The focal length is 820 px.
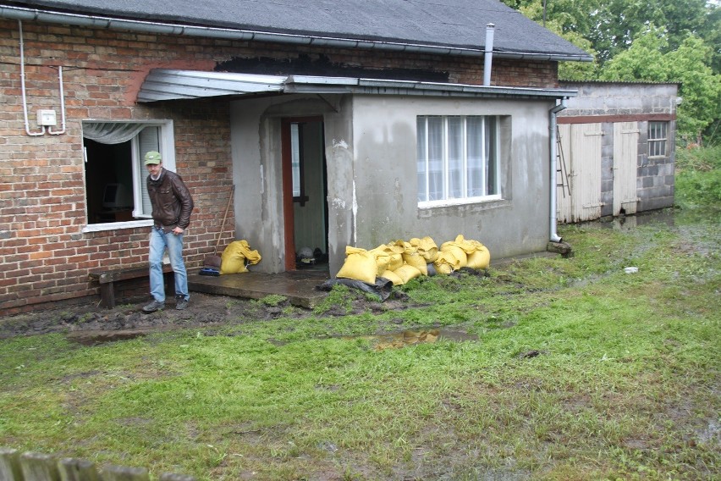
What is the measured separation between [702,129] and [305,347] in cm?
2963

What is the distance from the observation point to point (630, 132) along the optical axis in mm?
19469

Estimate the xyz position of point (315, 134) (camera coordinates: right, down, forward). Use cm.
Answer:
(-73, -171, 1317)

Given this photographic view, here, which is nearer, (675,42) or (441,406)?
(441,406)

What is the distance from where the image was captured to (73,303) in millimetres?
10352

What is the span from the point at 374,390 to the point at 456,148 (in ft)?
23.0

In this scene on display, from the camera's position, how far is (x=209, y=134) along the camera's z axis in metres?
11.9

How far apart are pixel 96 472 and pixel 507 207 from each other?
10989mm

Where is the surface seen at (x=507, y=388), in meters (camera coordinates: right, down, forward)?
(1.17, 1.18, 6.52)

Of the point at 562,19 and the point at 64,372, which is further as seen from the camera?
the point at 562,19

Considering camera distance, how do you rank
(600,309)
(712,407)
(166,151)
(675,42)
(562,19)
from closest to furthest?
1. (712,407)
2. (600,309)
3. (166,151)
4. (562,19)
5. (675,42)

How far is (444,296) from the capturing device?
34.8 feet

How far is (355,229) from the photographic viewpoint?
10.8m

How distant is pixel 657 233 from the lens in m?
16.5

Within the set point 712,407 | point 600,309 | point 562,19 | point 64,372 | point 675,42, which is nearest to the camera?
point 712,407

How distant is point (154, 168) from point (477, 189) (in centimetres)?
555

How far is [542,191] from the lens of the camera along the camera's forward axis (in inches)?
559

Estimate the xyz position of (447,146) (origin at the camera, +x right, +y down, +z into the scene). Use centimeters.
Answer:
(133, -145, 1258)

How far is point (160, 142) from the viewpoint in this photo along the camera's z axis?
449 inches

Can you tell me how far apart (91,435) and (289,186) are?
6890 mm

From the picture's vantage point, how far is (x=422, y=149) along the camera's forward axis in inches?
478

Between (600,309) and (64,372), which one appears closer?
(64,372)

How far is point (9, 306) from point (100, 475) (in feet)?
24.1
